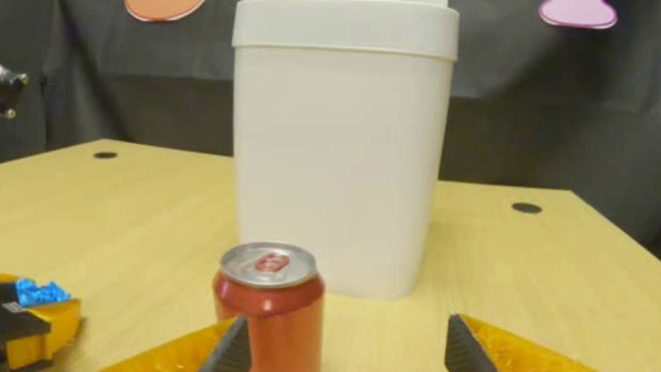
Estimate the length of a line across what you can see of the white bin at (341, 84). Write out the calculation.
Real size ≈ 18.1 cm
Opposite edges: (234, 139), (440, 152)
Size in pixels = √((440 - 234)² + (152 - 139)²) = 206 px
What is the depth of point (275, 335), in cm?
19.8
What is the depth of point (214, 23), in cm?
86.1
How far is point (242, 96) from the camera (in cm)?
34.6
